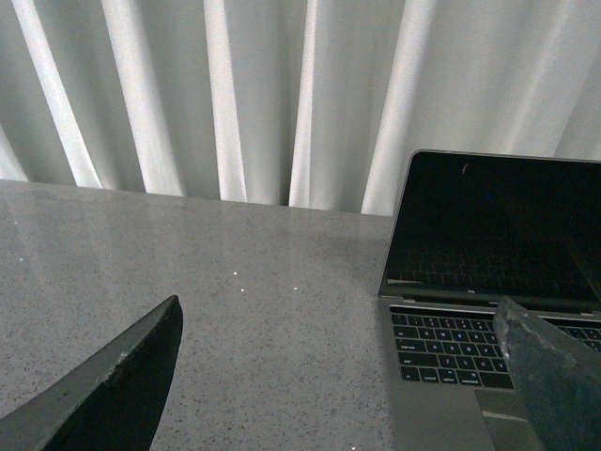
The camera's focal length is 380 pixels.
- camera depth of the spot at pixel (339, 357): 40.0 cm
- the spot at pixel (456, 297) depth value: 46.5 cm
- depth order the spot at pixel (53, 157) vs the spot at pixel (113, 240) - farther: the spot at pixel (53, 157)
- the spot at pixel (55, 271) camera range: 49.8 cm
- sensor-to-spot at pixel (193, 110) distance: 62.6 cm
